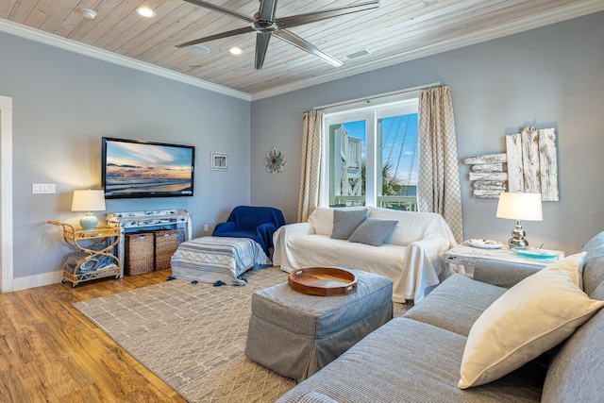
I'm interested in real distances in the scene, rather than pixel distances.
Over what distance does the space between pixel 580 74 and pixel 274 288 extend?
336cm

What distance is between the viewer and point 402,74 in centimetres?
402

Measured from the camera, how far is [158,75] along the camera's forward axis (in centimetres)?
453

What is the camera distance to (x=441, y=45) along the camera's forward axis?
3.63 meters

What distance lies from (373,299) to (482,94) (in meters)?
2.69

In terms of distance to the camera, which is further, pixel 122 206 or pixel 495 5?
pixel 122 206

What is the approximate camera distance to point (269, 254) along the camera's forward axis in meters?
4.51

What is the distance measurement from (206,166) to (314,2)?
313 centimetres

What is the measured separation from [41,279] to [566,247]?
218 inches

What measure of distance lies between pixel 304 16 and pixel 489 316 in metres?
2.26

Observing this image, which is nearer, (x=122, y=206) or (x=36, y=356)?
(x=36, y=356)

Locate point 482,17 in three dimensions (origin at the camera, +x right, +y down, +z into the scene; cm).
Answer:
(176, -180, 309)

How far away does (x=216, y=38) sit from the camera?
2.73m

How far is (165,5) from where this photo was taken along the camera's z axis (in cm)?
288

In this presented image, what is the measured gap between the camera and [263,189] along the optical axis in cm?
568

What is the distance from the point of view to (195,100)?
503 cm

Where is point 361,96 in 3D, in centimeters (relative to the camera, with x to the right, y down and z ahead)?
(83, -146, 440)

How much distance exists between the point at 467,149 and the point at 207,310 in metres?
3.21

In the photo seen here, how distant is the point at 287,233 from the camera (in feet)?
13.7

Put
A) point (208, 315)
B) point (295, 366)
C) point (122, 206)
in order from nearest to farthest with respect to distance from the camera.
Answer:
point (295, 366) < point (208, 315) < point (122, 206)

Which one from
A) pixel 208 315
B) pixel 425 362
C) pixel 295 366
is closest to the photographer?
pixel 425 362

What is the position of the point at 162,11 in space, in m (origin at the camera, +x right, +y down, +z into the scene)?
(-1.32, -1.79, 2.99)
